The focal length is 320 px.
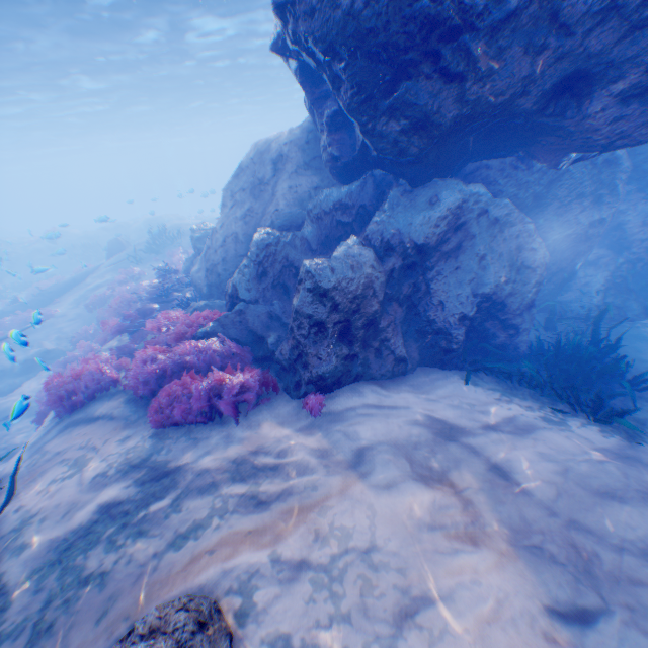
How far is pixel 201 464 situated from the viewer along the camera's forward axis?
444 centimetres

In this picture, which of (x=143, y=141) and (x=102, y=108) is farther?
(x=143, y=141)

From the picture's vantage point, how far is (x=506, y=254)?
6.80 metres

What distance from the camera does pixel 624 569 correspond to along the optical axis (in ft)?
9.41

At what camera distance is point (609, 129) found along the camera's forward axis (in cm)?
481

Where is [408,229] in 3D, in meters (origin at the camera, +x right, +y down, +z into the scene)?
(1.69, -1.89, 6.46)

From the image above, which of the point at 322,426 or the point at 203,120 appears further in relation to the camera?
the point at 203,120

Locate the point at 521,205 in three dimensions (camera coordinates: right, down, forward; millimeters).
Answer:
(4687, -2817, 7672)

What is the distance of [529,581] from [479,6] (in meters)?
6.40

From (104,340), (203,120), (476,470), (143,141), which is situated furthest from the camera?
(143,141)

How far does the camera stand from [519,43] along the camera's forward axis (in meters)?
4.32

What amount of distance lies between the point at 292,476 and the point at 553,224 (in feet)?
28.2

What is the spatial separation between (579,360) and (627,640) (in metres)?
5.35

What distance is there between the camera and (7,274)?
27.3m

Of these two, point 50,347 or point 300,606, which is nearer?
point 300,606

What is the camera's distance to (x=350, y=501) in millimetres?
3592

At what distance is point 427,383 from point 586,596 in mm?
3796

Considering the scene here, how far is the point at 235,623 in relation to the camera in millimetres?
2689

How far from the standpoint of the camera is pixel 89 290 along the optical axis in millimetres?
18812

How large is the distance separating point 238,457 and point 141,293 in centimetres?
1124

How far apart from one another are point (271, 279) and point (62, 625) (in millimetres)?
5731

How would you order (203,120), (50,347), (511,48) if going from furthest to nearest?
(203,120) → (50,347) → (511,48)

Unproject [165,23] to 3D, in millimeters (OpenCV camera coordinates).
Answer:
(-8016, -15187, 16391)
